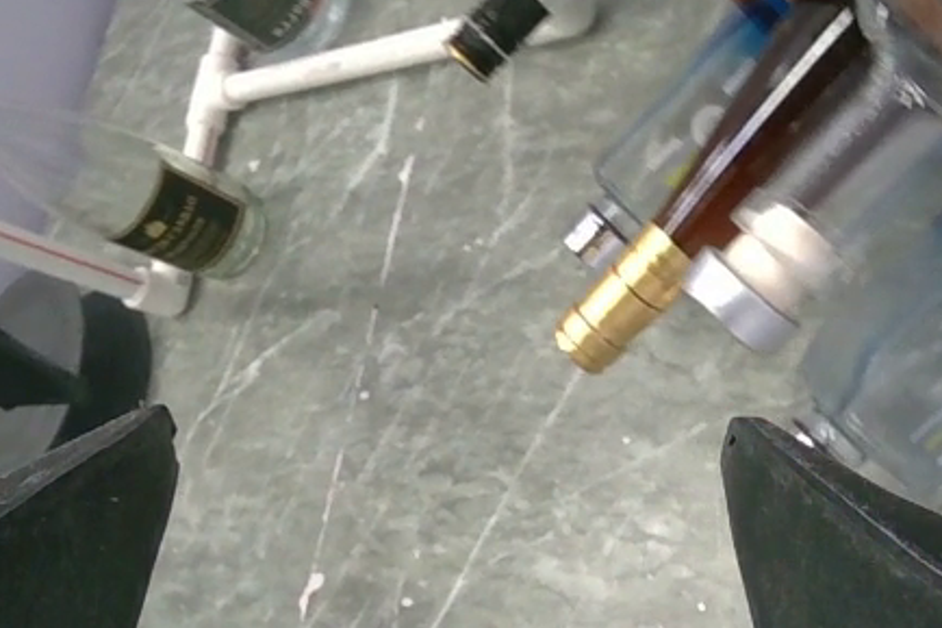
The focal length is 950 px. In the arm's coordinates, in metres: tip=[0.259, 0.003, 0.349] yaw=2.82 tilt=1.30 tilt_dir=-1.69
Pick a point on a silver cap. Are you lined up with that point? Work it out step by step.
Silver cap: at (717, 287)
Going straight down, the gripper lands at: (936, 578)
Gap right in the picture ~ 0.005 m, after correcting for the viewing angle (in raw pixels, the point is left of the landing spot)
Gap up in the picture ~ 0.058 m
Picture right, in the arm's axes = (cos(yaw), sin(yaw)) = (cos(2.82), sin(2.82)) = (-0.949, 0.316)
Picture up, in the arm's axes = (-sin(yaw), cos(yaw)) = (-0.316, -0.949)
Move = gap right * picture right + gap up * picture up = 0.005 * (-0.949, 0.316) + 0.058 * (-0.316, -0.949) = (-0.023, -0.053) m
Goal = tip + move = (0.259, 0.003) + (-0.023, -0.053) = (0.236, -0.050) m
Length of the move = sqrt((-0.023)**2 + (-0.053)**2) = 0.058 m
Lined up (within 0.02 m)? 0.058 >= 0.02, so no
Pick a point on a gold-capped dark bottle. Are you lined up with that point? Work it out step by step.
Gold-capped dark bottle: at (812, 55)
Going straight down, the gripper lands at: (936, 578)
Gap right in the picture ~ 0.018 m, after correcting for the viewing angle (in raw pixels, the point is left of the landing spot)
Gap up in the picture ~ 0.171 m
Picture right, in the arm's axes = (cos(yaw), sin(yaw)) = (cos(2.82), sin(2.82)) = (-0.949, 0.316)
Picture up, in the arm's axes = (-sin(yaw), cos(yaw)) = (-0.316, -0.949)
Move = gap right * picture right + gap up * picture up = 0.018 * (-0.949, 0.316) + 0.171 * (-0.316, -0.949) = (-0.071, -0.157) m
Goal = tip + move = (0.259, 0.003) + (-0.071, -0.157) = (0.188, -0.154) m
Length of the move = sqrt((-0.071)**2 + (-0.157)**2) = 0.172 m
Lined up (within 0.02 m)? 0.172 >= 0.02, so no
